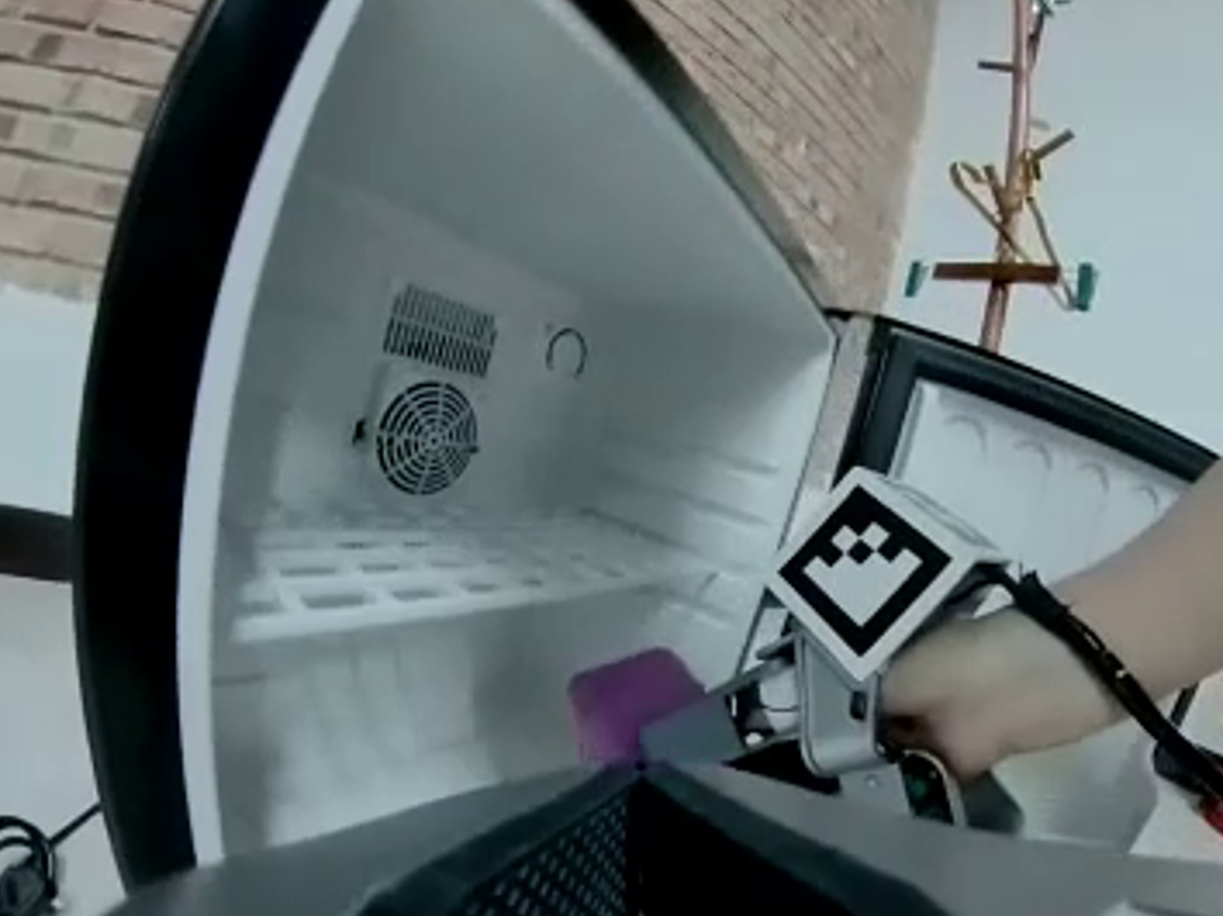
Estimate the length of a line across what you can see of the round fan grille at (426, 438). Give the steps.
True size ≈ 8.0 cm
Endpoints: (426, 381), (426, 492)
Size in pixels = 492 - 381 = 111 px
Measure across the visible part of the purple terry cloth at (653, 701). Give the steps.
True size ≈ 7.8 cm
Endpoints: (578, 726), (703, 685)
Size in pixels = √((703 - 578)² + (726 - 685)²) = 132 px
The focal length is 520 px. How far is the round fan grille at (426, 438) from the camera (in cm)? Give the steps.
Distance from the camera = focal length · true size / size in pixels = 520 · 8.0 / 111 = 37.5 cm
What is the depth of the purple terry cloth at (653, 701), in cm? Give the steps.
Distance from the camera = focal length · true size / size in pixels = 520 · 7.8 / 132 = 30.7 cm
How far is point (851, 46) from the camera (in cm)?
106.8
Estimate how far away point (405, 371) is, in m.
0.335
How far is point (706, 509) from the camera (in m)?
0.426
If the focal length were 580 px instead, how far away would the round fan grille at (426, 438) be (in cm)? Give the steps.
Distance from the camera = focal length · true size / size in pixels = 580 · 8.0 / 111 = 41.8 cm
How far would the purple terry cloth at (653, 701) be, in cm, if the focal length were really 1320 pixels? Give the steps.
Distance from the camera = focal length · true size / size in pixels = 1320 · 7.8 / 132 = 78.0 cm
